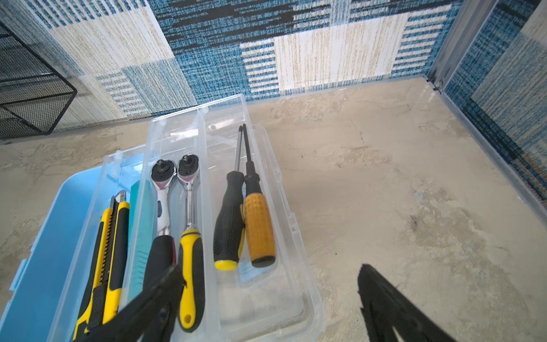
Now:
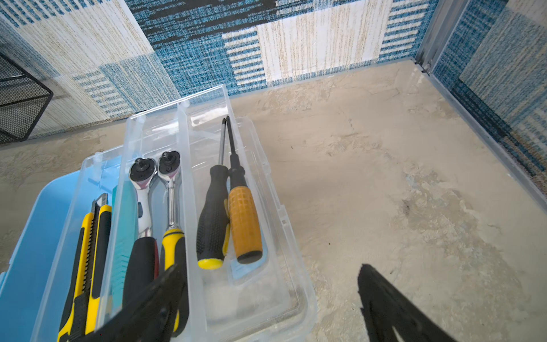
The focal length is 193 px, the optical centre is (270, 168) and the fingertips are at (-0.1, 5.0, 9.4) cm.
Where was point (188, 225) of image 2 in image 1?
[205, 226]
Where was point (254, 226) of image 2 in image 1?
[269, 232]
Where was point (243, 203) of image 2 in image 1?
[258, 209]
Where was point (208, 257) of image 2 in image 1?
[224, 259]
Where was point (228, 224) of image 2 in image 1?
[244, 228]
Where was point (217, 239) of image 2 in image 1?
[233, 242]
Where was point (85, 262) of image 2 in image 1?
[103, 254]
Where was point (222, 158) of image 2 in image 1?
[238, 164]
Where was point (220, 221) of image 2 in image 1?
[236, 225]
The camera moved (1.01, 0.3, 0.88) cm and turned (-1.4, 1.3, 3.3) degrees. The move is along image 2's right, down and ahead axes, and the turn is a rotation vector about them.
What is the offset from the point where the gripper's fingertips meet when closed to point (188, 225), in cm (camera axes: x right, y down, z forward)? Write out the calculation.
Same point in image 1: (205, 226)
Lens distortion: small
With the camera's turn undone = (205, 226) rotated by (1.4, -1.3, -3.3) degrees = (204, 225)
Shift in x = 204 - 188 = 16 px
Pixels from centre = 204 - 270 = -66 px
Depth = (focal length * move right - pixels from centre * move ahead) / shift = (193 * 1.01 - (-66) * 0.88) / 16 = (194.93 - (-58.08)) / 16 = 253.01 / 16 = 15.8 cm
Right of the camera ~ -6.7 cm
Down from the camera ~ 4.4 cm
From the fingertips = (right, down, depth) - fingertips = (-6.7, 4.4, 15.8) - (-0.1, 5.0, 9.4) = (-6.6, -0.6, 6.4) cm
Between the fingers? no
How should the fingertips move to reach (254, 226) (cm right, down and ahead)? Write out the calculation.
Same point in image 1: (269, 232)
Lens distortion: small
With the camera's turn undone = (269, 232) rotated by (1.4, -1.3, -3.3) degrees = (268, 227)
Shift in x = 268 - 254 = 14 px
Pixels from centre = 268 - 270 = -2 px
Depth = (focal length * move right - pixels from centre * move ahead) / shift = (193 * 1.01 - (-2) * 0.88) / 14 = (194.93 - (-1.76)) / 14 = 196.69 / 14 = 14.0 cm
Right of the camera ~ -1.1 cm
Down from the camera ~ 3.9 cm
From the fingertips = (right, down, depth) - fingertips = (-1.1, 3.9, 14.0) - (-0.1, 5.0, 9.4) = (-1.0, -1.1, 4.6) cm
Between the fingers? no
